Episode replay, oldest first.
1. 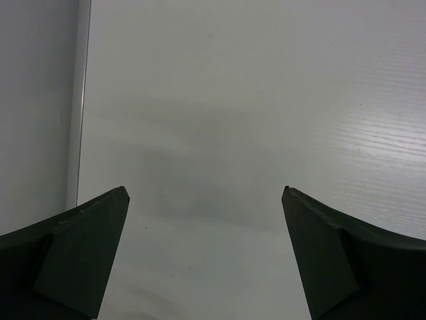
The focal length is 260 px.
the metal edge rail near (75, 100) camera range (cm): 35
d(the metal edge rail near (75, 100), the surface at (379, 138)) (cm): 36
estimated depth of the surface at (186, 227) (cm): 30
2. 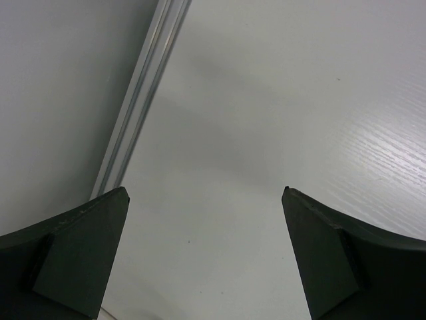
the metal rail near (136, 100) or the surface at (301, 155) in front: surface at (301, 155)
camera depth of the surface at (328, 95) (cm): 23
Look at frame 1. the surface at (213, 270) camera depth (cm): 29
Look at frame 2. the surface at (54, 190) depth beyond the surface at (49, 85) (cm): 10
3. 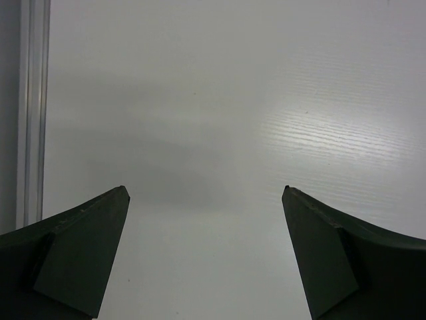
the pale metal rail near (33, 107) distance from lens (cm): 29
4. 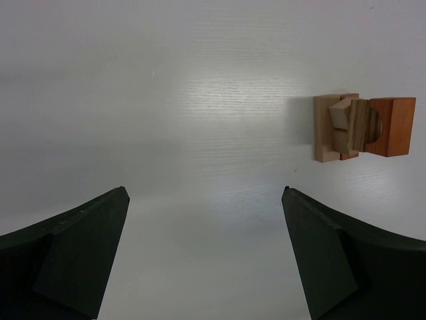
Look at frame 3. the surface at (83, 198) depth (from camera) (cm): 29
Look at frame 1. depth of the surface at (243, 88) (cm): 26
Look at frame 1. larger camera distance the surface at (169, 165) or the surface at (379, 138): surface at (169, 165)
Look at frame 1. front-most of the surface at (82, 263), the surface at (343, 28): surface at (82, 263)
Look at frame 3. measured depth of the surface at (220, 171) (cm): 28
